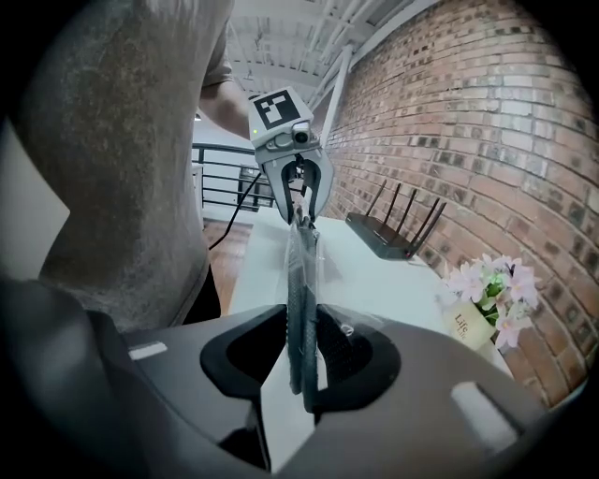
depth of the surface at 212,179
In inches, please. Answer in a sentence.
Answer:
From where the picture was taken, the surface at 212,179 is about 70.1 in away.
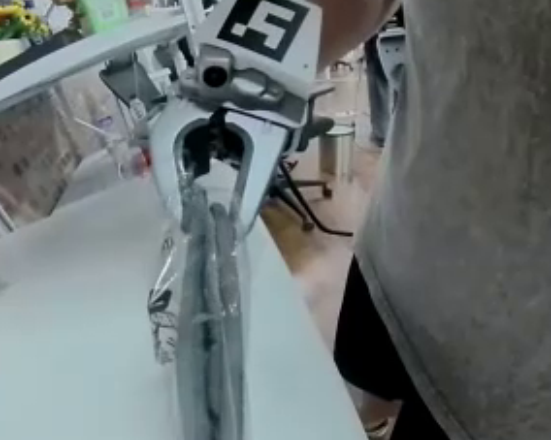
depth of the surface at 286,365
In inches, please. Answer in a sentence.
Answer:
From where the picture was taken, the surface at 286,365 is about 8.2 in away.
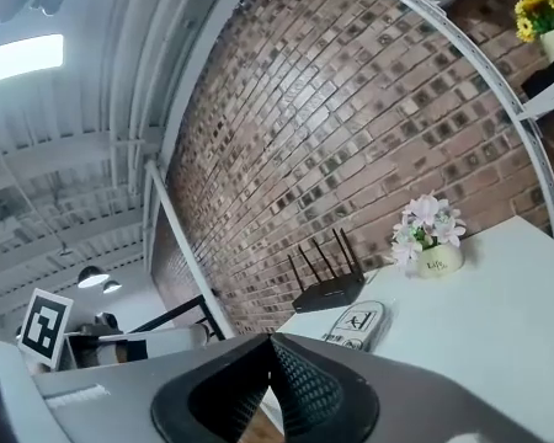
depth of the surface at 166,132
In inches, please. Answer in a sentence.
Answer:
From where the picture was taken, the surface at 166,132 is about 66.2 in away.
